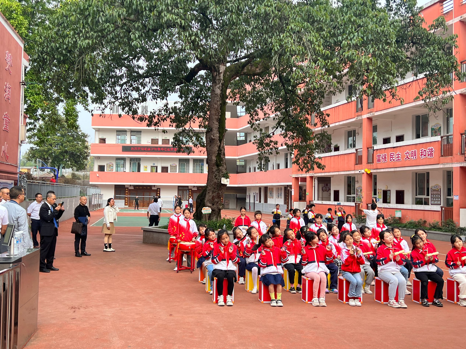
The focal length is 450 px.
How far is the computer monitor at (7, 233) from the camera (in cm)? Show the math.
Edges: (11, 223), (6, 245)
Real span ≈ 26.8 cm
Span in pixels = √((11 − 6)² + (245 − 223)²) = 23 px
Depth = focal length × real span / span in pixels = 450 × 26.8 / 23 = 524.3 cm
